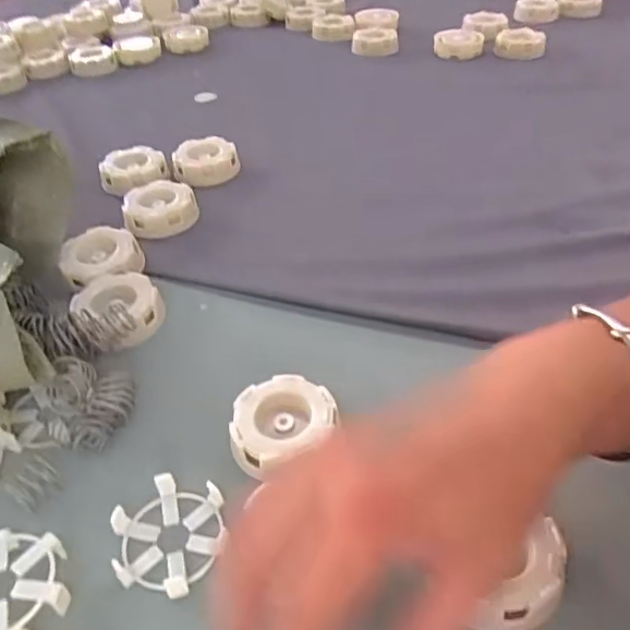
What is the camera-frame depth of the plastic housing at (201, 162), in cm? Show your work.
Edge pixels: (171, 161), (240, 161)
True size across the view ≈ 6.5 cm
Size in the image = 240 - 171 = 69 px
Focal length ≈ 610 px
Distance = focal length * true size / size in the image = 610 * 6.5 / 69 = 57.5 cm
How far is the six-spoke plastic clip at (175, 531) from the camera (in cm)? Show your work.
Edge pixels: (170, 473), (170, 599)
True size across the view ≈ 6.4 cm
Size in the image = 599 - 473 = 126 px
Distance = focal length * true size / size in the image = 610 * 6.4 / 126 = 31.0 cm
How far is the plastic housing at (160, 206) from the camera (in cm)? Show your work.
Edge pixels: (121, 210), (199, 210)
True size across the view ≈ 6.7 cm
Size in the image = 199 - 121 = 78 px
Distance = focal length * true size / size in the image = 610 * 6.7 / 78 = 52.4 cm
